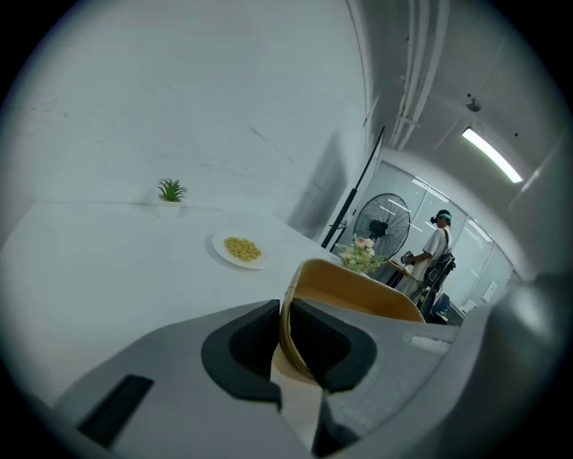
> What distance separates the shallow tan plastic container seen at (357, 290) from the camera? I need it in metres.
0.153 metres or so.
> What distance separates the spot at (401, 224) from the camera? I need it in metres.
1.294 metres or so.
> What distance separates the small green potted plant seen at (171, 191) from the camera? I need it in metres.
0.266 metres or so.
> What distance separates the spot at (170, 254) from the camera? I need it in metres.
0.193 metres or so.
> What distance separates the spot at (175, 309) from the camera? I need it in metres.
0.126 metres or so.
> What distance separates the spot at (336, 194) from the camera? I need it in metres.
1.838 metres or so.
